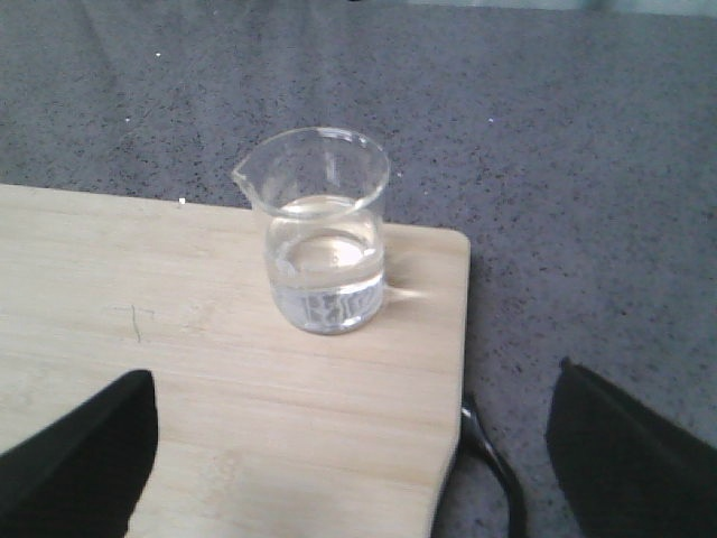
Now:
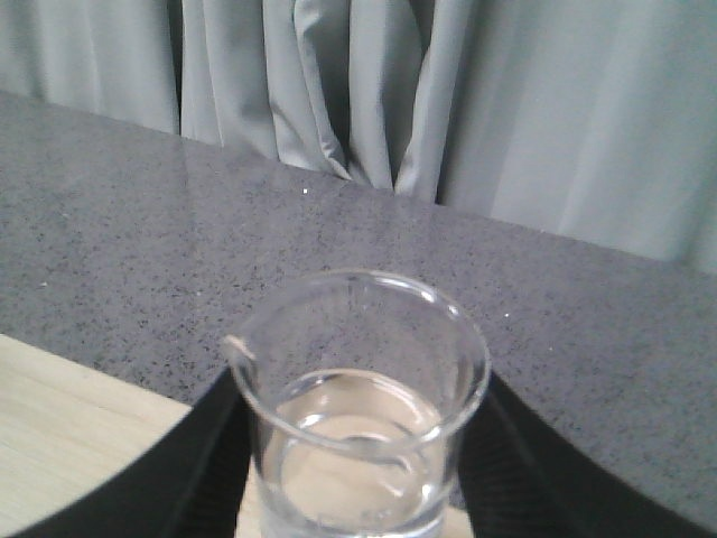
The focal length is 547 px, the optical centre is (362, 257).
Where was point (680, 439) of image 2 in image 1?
[580, 147]
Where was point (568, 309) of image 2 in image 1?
[483, 68]
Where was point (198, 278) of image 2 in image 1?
[124, 107]
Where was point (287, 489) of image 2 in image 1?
moved
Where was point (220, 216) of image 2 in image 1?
[132, 52]
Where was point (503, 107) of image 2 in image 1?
out of view
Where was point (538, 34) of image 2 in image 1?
out of view
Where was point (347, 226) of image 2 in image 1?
[263, 37]
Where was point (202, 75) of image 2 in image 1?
out of view
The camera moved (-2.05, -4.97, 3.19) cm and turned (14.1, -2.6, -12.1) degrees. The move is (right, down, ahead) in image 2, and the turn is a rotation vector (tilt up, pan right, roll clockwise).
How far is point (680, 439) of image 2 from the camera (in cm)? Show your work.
Same point in image 1: (580, 147)
Lens distortion: small
With the camera's turn undone = (580, 147) rotated by (-14.1, 2.6, 12.1) degrees = (612, 332)
Shift in y = 332 − 439 = -107 px
Pixels from centre = 332 − 257 = 75 px
Depth = (focal length × move down − pixels from centre × move ahead) / shift = (547 × (-4.97) − 75 × 3.19) / (-107) = (-2718.59 − 239.25) / (-107) = -2957.84 / (-107) = 27.6 cm
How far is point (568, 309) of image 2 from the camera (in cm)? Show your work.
Same point in image 1: (483, 68)
Lens distortion: small
With the camera's turn undone = (483, 68) rotated by (-14.1, 2.6, 12.1) degrees = (525, 238)
Shift in y = 238 − 309 = -71 px
Pixels from centre = 238 − 257 = -19 px
Depth = (focal length × move down − pixels from centre × move ahead) / shift = (547 × (-4.97) − (-19) × 3.19) / (-71) = (-2718.59 − (-60.61)) / (-71) = -2657.98 / (-71) = 37.4 cm
